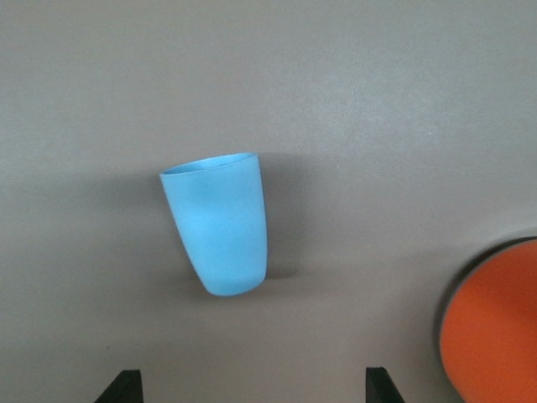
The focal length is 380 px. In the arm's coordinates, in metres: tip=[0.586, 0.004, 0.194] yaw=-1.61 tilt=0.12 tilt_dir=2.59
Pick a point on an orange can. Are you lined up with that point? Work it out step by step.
Orange can: pixel (516, 338)
Going straight down, the gripper lands at: (277, 257)
Gap right in the image ≈ 0.166 m
Gap up in the image ≈ -0.031 m
Image right, in the arm's axes = (cos(yaw), sin(yaw)) = (cos(-1.61), sin(-1.61)) = (-0.039, -0.999)
Image up, in the arm's axes = (-sin(yaw), cos(yaw)) = (0.999, -0.039)
Move = gap right × image right + gap up × image up = 0.166 × (-0.039, -0.999) + (-0.031) × (0.999, -0.039) = (-0.037, -0.165) m
New position = tip + move = (0.586, 0.004) + (-0.037, -0.165) = (0.549, -0.161) m
Distance to move = √((-0.037)² + (-0.165)²) = 0.169 m
Lined up (within 0.02 m)? 0.169 ≥ 0.02, so no
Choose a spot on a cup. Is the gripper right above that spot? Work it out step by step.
Cup: pixel (214, 197)
Going straight down, the gripper lands at: (277, 257)
Gap right in the image ≈ -0.041 m
Gap up in the image ≈ 0.063 m
Image right, in the arm's axes = (cos(yaw), sin(yaw)) = (cos(-1.61), sin(-1.61)) = (-0.039, -0.999)
Image up, in the arm's axes = (-sin(yaw), cos(yaw)) = (0.999, -0.039)
Move = gap right × image right + gap up × image up = -0.041 × (-0.039, -0.999) + 0.063 × (0.999, -0.039) = (0.065, 0.039) m
New position = tip + move = (0.586, 0.004) + (0.065, 0.039) = (0.651, 0.043) m
Distance to move = √(0.065² + 0.039²) = 0.076 m
Lined up (within 0.02 m)? 0.076 ≥ 0.02, so no
